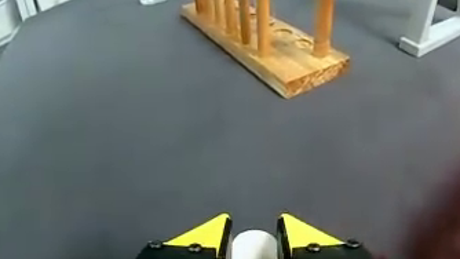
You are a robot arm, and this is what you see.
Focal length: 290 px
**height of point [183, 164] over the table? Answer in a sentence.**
Point [183, 164] is 0 millimeters above the table.

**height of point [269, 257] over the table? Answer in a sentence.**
Relative to the table, the height of point [269, 257] is 32 millimeters.

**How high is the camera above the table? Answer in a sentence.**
The camera is 128 millimeters above the table.

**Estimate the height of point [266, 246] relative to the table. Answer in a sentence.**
Relative to the table, the height of point [266, 246] is 33 millimeters.

